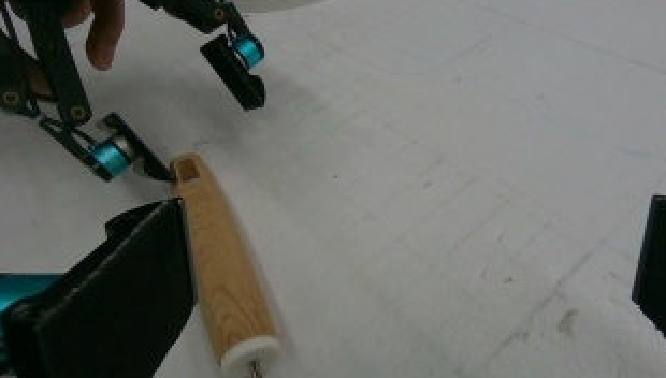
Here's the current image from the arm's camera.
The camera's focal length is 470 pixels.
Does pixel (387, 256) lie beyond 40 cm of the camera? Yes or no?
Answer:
no
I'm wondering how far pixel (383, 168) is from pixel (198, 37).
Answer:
approximately 20.0 cm
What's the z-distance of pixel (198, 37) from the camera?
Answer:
approximately 34.6 cm
